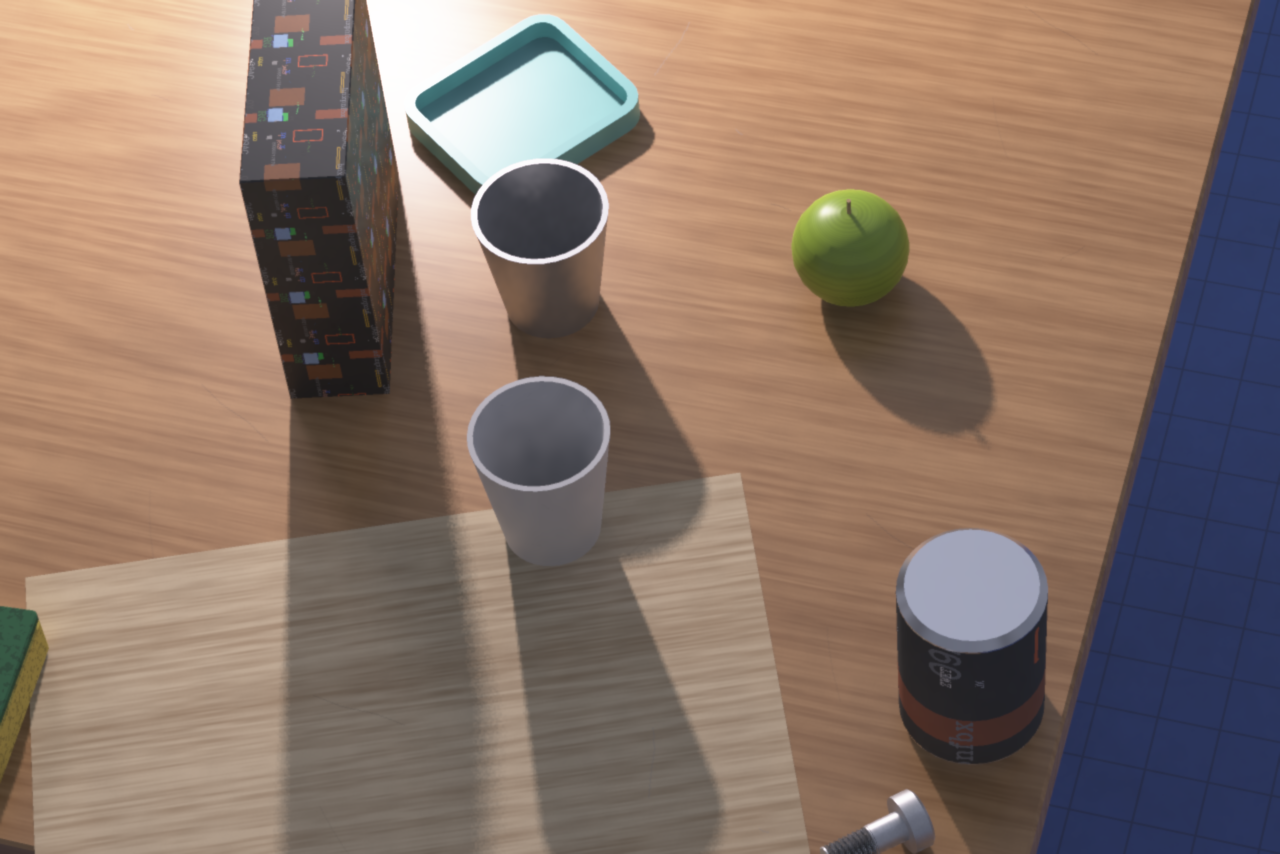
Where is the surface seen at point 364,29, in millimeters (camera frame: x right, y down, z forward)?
(-149, -215, 2003)

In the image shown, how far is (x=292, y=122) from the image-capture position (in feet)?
6.29

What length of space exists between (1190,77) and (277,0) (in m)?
0.54

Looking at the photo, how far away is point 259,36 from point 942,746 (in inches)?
20.45

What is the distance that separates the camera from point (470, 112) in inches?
84.93

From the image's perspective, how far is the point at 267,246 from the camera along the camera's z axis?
1.94 metres

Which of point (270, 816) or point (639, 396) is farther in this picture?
point (639, 396)

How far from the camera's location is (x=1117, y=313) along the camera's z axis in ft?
6.68

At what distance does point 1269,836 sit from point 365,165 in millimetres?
942

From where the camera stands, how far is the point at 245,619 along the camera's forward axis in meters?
1.95

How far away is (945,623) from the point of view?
5.868 ft

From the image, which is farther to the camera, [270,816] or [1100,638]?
[1100,638]

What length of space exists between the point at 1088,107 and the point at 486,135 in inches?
13.71

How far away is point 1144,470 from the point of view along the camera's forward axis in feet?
9.12

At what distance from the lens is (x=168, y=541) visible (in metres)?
1.99

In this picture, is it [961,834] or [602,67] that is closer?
[961,834]

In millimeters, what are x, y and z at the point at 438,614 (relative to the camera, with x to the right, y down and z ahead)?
(-106, 99, 1946)
